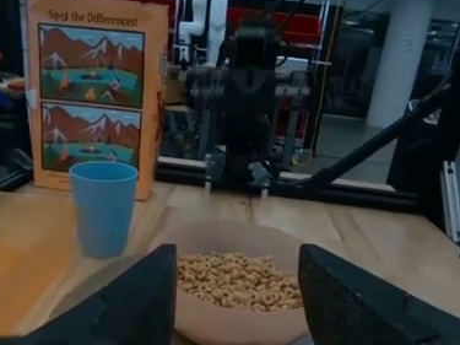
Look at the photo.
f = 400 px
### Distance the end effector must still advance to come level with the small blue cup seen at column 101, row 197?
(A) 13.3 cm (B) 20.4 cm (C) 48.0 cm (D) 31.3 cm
(D)

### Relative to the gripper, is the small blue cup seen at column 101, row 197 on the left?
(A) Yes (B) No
(A)

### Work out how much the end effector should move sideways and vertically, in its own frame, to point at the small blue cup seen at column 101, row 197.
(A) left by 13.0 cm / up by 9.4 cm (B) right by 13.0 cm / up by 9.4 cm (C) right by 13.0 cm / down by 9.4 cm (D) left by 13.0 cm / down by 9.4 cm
(D)

